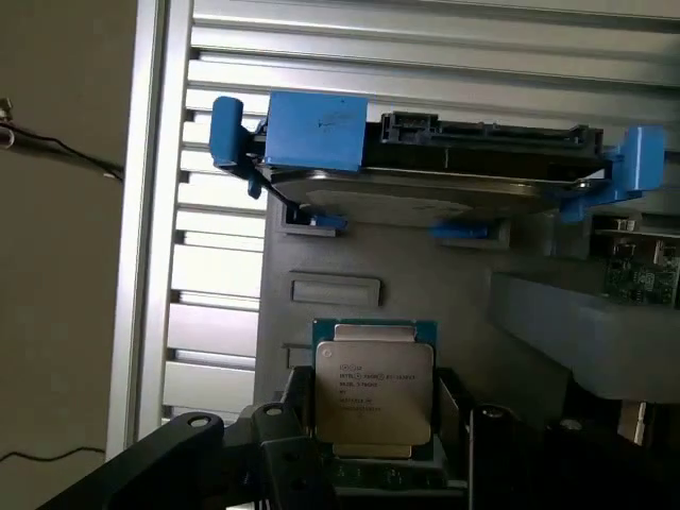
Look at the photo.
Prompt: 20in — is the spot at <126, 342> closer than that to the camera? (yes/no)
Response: yes

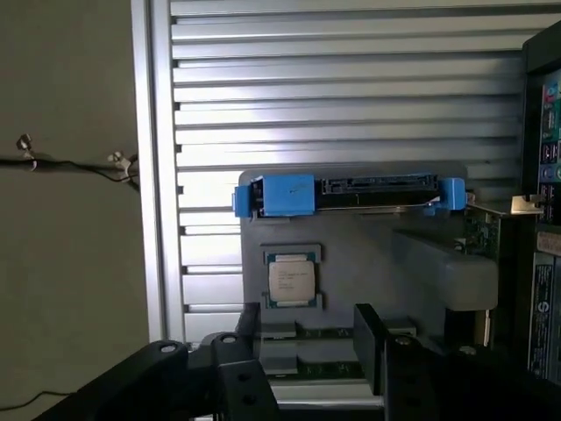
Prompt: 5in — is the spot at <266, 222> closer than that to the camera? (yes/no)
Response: no

